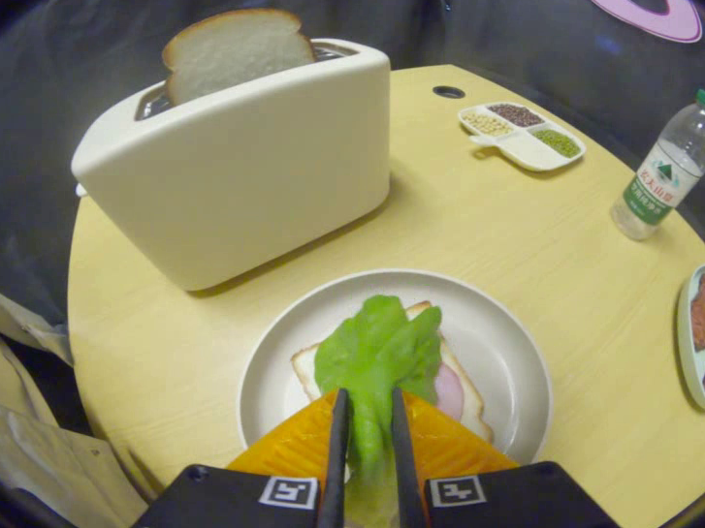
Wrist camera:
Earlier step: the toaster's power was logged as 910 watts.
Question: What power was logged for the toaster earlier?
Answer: The toaster's power was logged as 910 watts.

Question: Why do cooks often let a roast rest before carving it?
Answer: Resting helps the meat hold on to more of its juices when it is cut.

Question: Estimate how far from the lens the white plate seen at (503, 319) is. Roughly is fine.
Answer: 19 cm

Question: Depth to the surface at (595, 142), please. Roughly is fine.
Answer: 36 cm

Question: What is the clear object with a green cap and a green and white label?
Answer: A plastic water bottle

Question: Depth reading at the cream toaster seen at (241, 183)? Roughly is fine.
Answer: 18 cm

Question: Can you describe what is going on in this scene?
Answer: A gripper is holding a lettuce leaf over an open sandwich on a round plate. Around it on the light wood-coloured table are a toaster with bread in it, a divided dish of beans or grains, and a plastic bottle.

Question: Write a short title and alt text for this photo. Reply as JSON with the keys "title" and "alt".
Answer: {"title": "Building a Sandwich", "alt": "A gripper with orange fingers holds a green lettuce leaf over a slice of bread on a plate, on a light wood-coloured table."}

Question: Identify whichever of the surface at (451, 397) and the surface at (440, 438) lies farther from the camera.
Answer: the surface at (451, 397)

